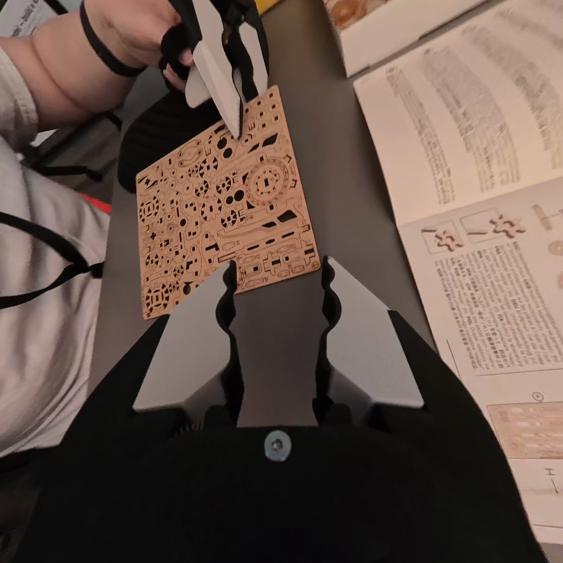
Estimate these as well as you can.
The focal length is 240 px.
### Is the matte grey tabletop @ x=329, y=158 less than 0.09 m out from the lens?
No

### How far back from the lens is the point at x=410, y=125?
Around 0.157 m.

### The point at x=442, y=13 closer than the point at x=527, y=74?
No

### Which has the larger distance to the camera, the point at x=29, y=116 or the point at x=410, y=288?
I'd go with the point at x=29, y=116.

